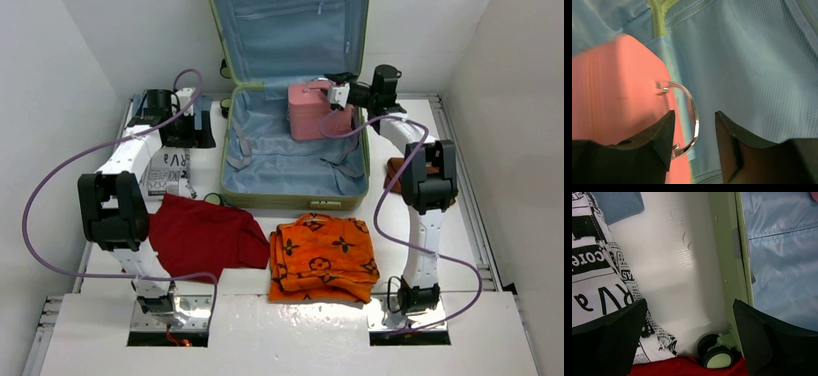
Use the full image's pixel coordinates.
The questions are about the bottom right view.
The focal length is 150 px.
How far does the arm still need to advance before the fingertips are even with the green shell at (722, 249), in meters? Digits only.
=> 0.10
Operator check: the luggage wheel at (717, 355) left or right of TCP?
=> right
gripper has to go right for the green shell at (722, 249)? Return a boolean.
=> true
